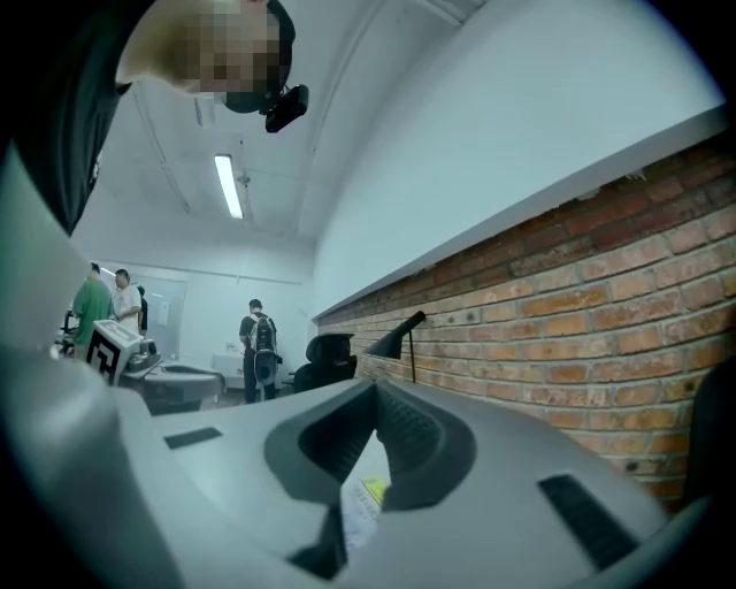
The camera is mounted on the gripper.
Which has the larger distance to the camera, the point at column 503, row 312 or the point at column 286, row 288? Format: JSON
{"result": "point at column 286, row 288"}
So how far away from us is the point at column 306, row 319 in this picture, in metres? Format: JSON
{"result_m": 3.23}
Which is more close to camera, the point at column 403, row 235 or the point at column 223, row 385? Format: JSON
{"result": "point at column 403, row 235"}
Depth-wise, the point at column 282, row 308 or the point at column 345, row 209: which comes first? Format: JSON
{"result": "point at column 345, row 209"}
